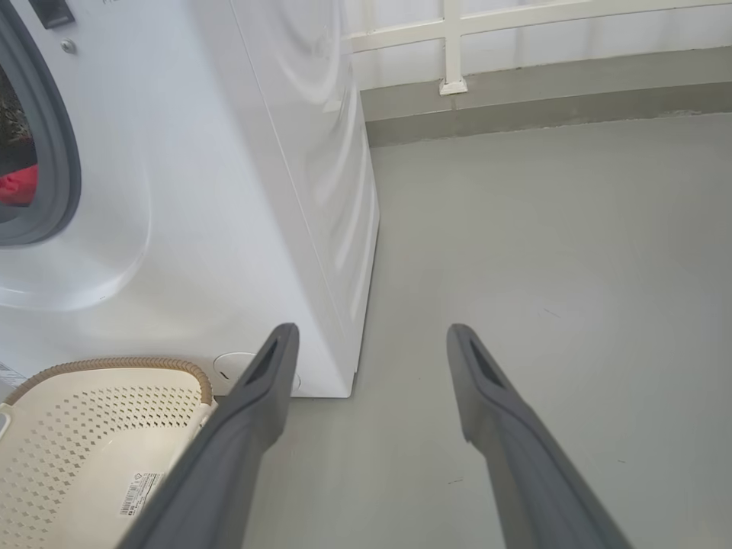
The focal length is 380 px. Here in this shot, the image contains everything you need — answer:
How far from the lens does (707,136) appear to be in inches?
33.24

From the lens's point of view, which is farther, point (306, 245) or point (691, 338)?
point (691, 338)

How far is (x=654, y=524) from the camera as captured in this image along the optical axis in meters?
0.354

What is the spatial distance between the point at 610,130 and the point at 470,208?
454 millimetres

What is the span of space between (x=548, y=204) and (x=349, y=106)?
1.469 feet

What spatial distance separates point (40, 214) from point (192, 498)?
401mm

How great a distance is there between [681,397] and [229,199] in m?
0.554

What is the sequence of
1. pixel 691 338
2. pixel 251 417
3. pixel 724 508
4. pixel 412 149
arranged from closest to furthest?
1. pixel 251 417
2. pixel 724 508
3. pixel 691 338
4. pixel 412 149

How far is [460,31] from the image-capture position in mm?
1015

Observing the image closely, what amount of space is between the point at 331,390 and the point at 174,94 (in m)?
0.367

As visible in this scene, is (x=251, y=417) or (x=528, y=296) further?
(x=528, y=296)

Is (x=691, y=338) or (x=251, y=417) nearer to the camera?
(x=251, y=417)

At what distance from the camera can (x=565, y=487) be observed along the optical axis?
6.0cm

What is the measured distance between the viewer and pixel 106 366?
452 mm

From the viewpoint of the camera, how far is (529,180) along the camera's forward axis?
84.1 centimetres

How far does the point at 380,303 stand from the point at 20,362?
55.3 cm

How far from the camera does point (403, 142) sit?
42.11 inches

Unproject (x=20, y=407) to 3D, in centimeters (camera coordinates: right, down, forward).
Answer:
(-43.8, 16.7, 43.7)

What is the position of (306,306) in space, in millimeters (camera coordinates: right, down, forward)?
(-60, 31, 362)

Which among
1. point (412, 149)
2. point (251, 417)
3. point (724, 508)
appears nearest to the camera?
point (251, 417)

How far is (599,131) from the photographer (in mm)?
943

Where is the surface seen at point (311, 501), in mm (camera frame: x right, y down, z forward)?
(-67, 272, 426)

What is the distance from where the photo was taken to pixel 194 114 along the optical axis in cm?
24.2
